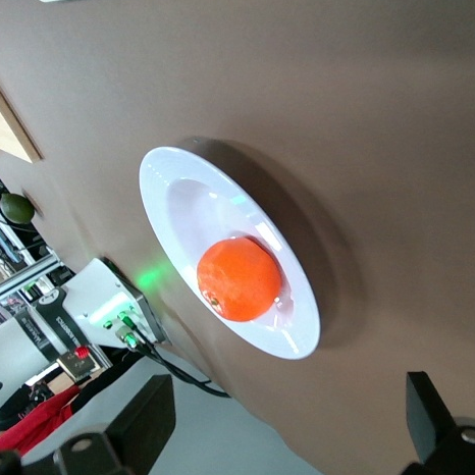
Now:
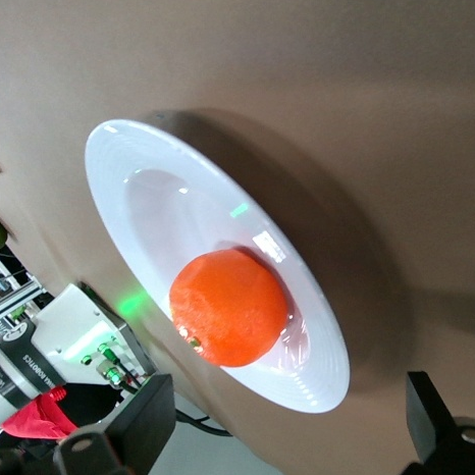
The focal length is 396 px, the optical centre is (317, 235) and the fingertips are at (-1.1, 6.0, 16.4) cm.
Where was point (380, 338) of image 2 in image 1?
[343, 306]
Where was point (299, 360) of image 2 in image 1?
[286, 320]
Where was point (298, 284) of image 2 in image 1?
[288, 266]
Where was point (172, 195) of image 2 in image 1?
[200, 197]
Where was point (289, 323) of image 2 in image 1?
[281, 293]
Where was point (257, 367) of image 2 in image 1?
[256, 325]
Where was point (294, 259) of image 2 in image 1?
[285, 248]
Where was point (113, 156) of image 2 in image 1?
[160, 170]
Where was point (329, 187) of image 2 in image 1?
[313, 201]
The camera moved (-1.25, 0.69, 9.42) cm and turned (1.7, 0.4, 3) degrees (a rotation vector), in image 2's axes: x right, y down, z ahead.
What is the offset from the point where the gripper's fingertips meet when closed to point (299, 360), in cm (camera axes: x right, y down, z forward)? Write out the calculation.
In image 1: (286, 320)
Lens distortion: small
With the camera's turn undone = (286, 320) rotated by (-1.7, -0.4, -3) degrees = (288, 334)
Parallax in y = 334 - 360 = -26 px
Pixels from centre = 334 - 235 = 99 px
Depth = (focal length * move down - pixels from centre * move ahead) / parallax = (396 * 0.69 - 99 * 9.42) / (-26) = (273.24 - 932.58) / (-26) = -659.34 / (-26) = 25.4 cm
Right of the camera = (x - centre x) * depth / focal length = (299 - 317) * 25.4 / 396 = -1.2 cm
Down from the camera = (y - centre y) * depth / focal length = (360 - 235) * 25.4 / 396 = 8.0 cm
From the fingertips = (right, down, depth) - fingertips = (-1.2, 8.0, 25.4) - (-1.1, 6.0, 16.4) = (-0.1, 2.0, 9.0) cm
Between the fingers? no
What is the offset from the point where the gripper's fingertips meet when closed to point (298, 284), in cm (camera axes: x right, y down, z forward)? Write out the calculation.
In image 1: (288, 266)
Lens distortion: small, but the shift is too small to rely on once the turn is undone
Depth ~ 18.4 cm
Right of the camera = (x - centre x) * depth / focal length = (298 - 317) * 18.4 / 396 = -0.9 cm
Down from the camera = (y - centre y) * depth / focal length = (284 - 235) * 18.4 / 396 = 2.3 cm
From the fingertips = (right, down, depth) - fingertips = (-0.9, 2.3, 18.4) - (-1.1, 6.0, 16.4) = (0.2, -3.7, 2.0) cm
Between the fingers? no
